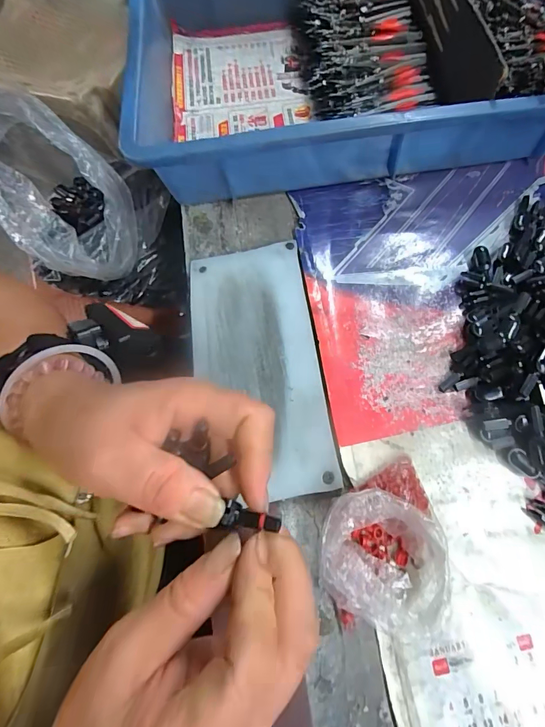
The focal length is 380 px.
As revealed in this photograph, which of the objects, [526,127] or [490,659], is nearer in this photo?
[490,659]

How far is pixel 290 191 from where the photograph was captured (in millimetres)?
339

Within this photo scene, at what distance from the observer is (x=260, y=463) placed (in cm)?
19.3

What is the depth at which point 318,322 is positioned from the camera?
304 mm

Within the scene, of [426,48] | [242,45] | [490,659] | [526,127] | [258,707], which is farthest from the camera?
[242,45]

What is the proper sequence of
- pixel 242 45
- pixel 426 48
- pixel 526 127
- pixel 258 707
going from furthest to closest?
1. pixel 242 45
2. pixel 426 48
3. pixel 526 127
4. pixel 258 707

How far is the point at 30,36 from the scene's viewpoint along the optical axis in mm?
869

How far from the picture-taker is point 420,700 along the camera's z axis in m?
0.240

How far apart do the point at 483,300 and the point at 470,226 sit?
8.3cm

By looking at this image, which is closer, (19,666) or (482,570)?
(482,570)

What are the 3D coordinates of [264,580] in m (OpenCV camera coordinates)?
(0.002, 0.082, 0.170)

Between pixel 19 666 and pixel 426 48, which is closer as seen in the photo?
pixel 19 666

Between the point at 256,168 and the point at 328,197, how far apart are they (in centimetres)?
7.7

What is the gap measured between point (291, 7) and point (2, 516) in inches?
21.41

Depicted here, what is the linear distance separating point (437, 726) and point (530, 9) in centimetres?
52.6

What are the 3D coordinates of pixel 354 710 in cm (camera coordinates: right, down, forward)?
(5.4, 19.1, 24.8)

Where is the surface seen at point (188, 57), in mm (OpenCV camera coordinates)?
(-93, -363, 410)

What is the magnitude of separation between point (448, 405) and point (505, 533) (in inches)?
3.44

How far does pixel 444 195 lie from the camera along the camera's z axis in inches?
12.57

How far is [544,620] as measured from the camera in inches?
9.35

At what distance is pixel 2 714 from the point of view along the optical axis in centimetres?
26.2

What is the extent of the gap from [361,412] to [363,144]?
0.711 ft

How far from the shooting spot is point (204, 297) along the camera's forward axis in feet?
1.060
